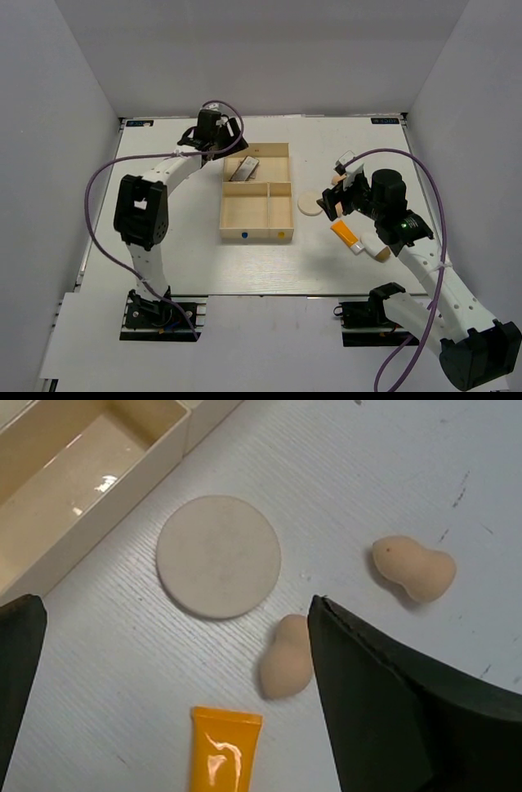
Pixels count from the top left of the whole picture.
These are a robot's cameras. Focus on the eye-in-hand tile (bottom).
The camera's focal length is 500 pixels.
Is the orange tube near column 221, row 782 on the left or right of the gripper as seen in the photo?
right
